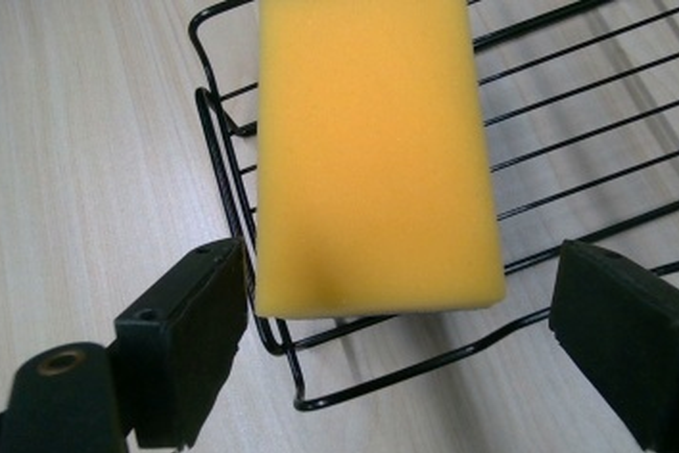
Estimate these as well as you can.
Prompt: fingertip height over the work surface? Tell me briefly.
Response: The fingertips are 7.0 centimetres off the work surface.

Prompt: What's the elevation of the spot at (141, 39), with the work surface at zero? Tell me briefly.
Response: The spot at (141, 39) is 0.0 centimetres above the work surface.

